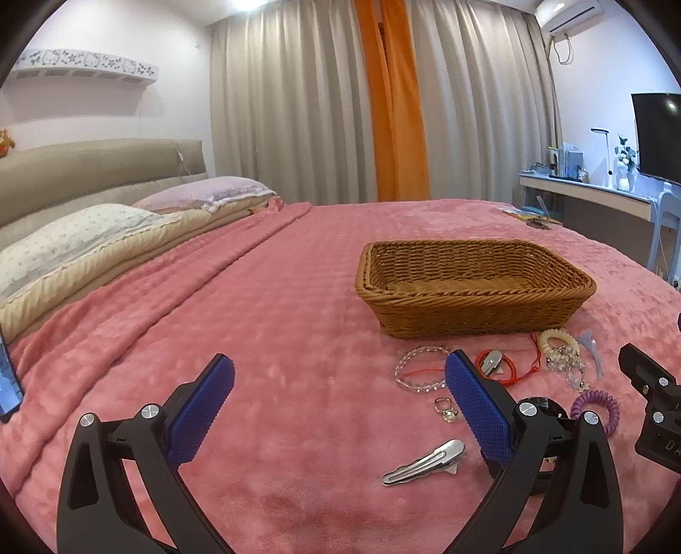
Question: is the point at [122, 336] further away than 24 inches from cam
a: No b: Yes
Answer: a

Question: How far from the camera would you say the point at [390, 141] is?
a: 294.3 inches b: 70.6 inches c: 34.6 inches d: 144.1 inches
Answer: b

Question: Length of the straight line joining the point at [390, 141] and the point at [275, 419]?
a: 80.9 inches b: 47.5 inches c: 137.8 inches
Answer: a

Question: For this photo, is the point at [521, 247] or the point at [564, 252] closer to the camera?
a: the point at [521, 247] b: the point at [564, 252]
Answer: a

